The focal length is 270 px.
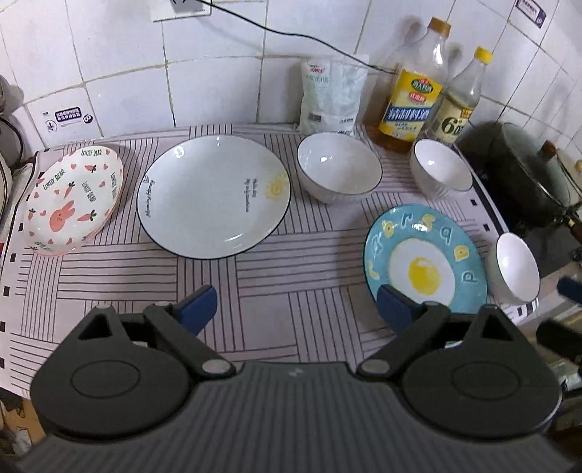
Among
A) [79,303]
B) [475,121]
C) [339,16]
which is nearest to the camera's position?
[79,303]

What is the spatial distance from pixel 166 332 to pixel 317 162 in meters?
0.33

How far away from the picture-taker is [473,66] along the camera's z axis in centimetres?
32.6

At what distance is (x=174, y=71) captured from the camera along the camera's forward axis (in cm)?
33.9

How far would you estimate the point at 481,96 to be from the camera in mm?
454

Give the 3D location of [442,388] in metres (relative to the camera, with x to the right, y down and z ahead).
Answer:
(0.034, 0.037, 0.047)

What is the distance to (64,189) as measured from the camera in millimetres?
320

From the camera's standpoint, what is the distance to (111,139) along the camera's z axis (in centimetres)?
38.7

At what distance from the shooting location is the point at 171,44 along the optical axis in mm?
299

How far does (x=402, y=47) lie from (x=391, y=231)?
1.022ft

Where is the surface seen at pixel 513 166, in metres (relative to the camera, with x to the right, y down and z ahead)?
(0.445, -0.121, 0.410)

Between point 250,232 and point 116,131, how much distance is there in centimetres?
33.2

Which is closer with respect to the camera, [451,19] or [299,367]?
[299,367]

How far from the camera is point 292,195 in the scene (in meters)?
0.38

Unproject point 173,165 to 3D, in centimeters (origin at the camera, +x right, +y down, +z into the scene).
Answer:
(-16.7, -8.6, 34.8)

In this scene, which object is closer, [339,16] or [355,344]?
[355,344]

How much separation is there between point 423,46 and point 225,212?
0.39 metres

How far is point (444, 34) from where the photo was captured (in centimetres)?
27.9

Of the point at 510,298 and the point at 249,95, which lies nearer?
the point at 510,298

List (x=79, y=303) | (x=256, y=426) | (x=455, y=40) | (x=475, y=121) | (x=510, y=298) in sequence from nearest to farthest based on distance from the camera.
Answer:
1. (x=256, y=426)
2. (x=79, y=303)
3. (x=510, y=298)
4. (x=455, y=40)
5. (x=475, y=121)

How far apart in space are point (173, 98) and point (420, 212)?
0.42 meters

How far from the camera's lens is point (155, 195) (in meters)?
0.32

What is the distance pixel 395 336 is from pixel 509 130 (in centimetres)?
52.4
